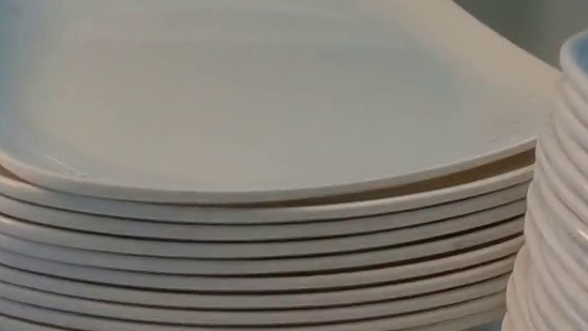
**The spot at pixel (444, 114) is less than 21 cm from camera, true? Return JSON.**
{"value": false}

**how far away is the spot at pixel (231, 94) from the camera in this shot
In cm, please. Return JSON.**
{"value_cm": 41.6}

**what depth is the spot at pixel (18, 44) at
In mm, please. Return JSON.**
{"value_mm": 429}

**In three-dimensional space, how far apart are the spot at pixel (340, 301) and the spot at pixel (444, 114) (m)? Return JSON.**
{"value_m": 0.112}

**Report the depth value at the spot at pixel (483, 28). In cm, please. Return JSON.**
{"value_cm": 43.4}

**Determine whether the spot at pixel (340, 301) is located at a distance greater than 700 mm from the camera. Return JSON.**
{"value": false}

